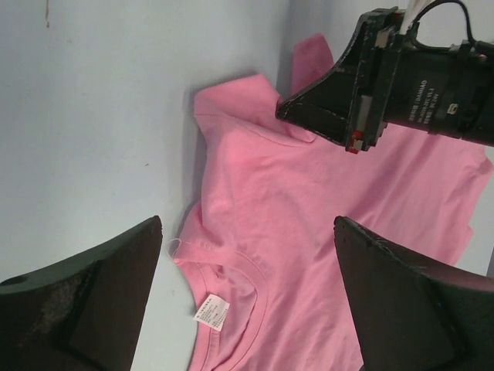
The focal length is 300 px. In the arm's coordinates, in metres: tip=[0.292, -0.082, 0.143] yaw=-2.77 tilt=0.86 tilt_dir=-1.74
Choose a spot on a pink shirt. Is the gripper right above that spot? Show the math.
Pink shirt: at (256, 249)
Where the gripper would land: (169, 185)
Offset right in the picture: about 0.089 m
Offset up in the picture: about -0.078 m
Picture right, in the arm's axes = (cos(yaw), sin(yaw)) = (cos(-2.77), sin(-2.77)) = (-0.932, -0.363)
Picture up, in the arm's axes = (-sin(yaw), cos(yaw)) = (0.363, -0.932)
Move = offset right * picture right + offset up * picture up = 0.089 * (-0.932, -0.363) + (-0.078) * (0.363, -0.932) = (-0.111, 0.040) m
Target = tip + move = (0.292, -0.082) + (-0.111, 0.040) = (0.181, -0.042) m
Length of the move = sqrt((-0.111)^2 + 0.040^2) = 0.118 m
Lined up (within 0.02 m)? 0.118 >= 0.02, so no
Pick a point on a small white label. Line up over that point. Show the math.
Small white label: at (211, 313)
Where the gripper would land: (169, 185)
Offset right in the picture: about 0.036 m
Offset up in the picture: about -0.135 m
Picture right, in the arm's axes = (cos(yaw), sin(yaw)) = (cos(-2.77), sin(-2.77)) = (-0.932, -0.363)
Picture up, in the arm's axes = (-sin(yaw), cos(yaw)) = (0.363, -0.932)
Move = offset right * picture right + offset up * picture up = 0.036 * (-0.932, -0.363) + (-0.135) * (0.363, -0.932) = (-0.083, 0.113) m
Target = tip + move = (0.292, -0.082) + (-0.083, 0.113) = (0.209, 0.031) m
Length of the move = sqrt((-0.083)^2 + 0.113^2) = 0.140 m
Already lined up (within 0.02 m)? 0.140 >= 0.02, so no
